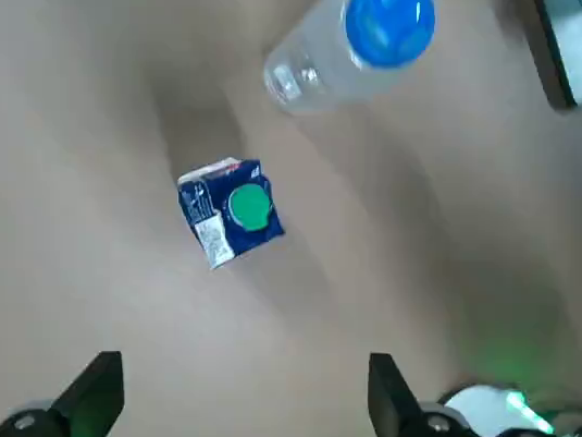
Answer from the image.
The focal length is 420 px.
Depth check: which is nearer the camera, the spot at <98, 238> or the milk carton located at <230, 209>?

the milk carton located at <230, 209>

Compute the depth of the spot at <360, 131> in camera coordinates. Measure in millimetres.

560 millimetres

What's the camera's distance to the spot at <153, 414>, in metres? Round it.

0.54 metres

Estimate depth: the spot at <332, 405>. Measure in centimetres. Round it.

61 centimetres

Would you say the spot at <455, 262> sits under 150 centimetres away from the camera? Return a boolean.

true

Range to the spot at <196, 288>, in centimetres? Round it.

53 centimetres

